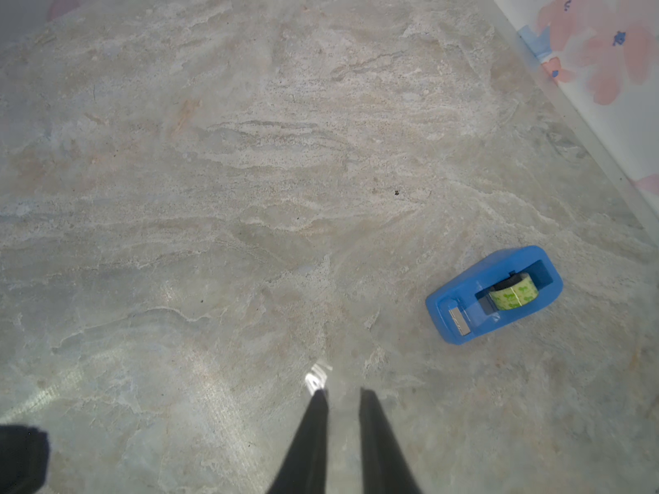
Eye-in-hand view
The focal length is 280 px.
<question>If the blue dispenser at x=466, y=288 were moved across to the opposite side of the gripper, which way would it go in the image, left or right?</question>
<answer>left</answer>
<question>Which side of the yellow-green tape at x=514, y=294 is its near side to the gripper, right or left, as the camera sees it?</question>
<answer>left</answer>
